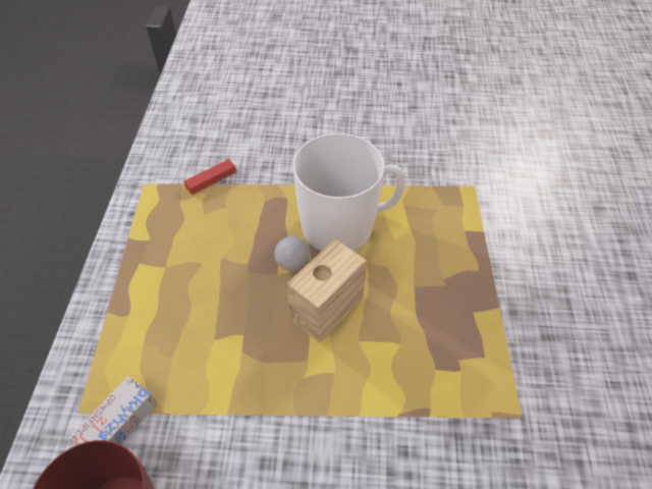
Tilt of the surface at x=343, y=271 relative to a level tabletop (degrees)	0 degrees
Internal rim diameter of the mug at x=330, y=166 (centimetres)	9.5 centimeters
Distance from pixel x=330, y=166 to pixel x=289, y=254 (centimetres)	12.5 centimeters
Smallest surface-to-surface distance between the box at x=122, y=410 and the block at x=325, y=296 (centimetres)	15.8 centimeters
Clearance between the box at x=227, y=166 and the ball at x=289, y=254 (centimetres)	14.7 centimeters
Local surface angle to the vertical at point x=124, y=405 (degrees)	90 degrees
